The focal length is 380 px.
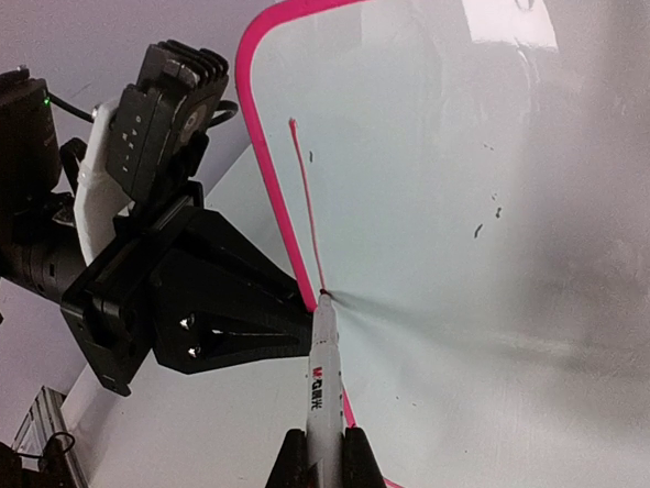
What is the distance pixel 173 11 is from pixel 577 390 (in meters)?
0.61

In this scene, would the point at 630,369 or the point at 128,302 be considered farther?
the point at 128,302

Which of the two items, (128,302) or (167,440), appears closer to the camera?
(128,302)

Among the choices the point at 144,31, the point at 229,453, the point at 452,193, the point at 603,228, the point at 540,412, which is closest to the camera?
the point at 603,228

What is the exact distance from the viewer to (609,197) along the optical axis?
6.8 cm

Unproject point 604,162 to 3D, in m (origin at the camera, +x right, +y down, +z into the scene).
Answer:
(0.060, -0.018, 0.065)

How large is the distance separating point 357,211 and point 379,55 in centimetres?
4.9

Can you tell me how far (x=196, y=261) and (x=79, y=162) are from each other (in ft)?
0.23

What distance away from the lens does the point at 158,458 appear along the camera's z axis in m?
0.35

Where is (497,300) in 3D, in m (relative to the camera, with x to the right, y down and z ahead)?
(0.050, 0.016, 0.102)

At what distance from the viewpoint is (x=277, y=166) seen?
12.7 cm

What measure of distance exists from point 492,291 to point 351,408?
12.8 cm

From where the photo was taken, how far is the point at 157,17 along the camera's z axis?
447 millimetres

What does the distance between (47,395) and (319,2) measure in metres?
0.69

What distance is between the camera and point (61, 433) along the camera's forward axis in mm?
426

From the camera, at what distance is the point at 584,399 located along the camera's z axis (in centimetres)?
9.9

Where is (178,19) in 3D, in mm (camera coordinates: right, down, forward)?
(-218, -336, 470)

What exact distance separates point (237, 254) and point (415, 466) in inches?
6.44

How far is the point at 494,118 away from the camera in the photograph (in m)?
0.08

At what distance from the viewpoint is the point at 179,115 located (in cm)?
10.6

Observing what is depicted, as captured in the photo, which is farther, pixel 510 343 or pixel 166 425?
pixel 166 425

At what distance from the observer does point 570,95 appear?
6.3 centimetres

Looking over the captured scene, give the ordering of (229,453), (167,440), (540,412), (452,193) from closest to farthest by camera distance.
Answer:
(452,193) → (540,412) → (229,453) → (167,440)
